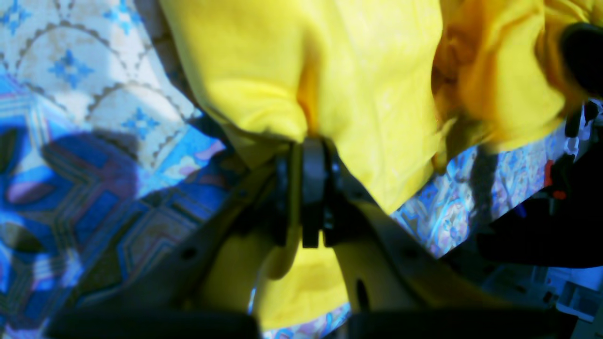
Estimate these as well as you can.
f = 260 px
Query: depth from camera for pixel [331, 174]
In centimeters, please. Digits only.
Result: 9.6
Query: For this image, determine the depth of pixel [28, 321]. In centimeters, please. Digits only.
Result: 9.9
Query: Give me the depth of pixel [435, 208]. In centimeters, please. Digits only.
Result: 28.1
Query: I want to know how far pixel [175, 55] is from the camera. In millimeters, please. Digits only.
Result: 114
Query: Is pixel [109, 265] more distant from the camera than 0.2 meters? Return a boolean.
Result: False
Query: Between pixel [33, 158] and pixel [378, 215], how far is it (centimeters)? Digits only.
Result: 12.5
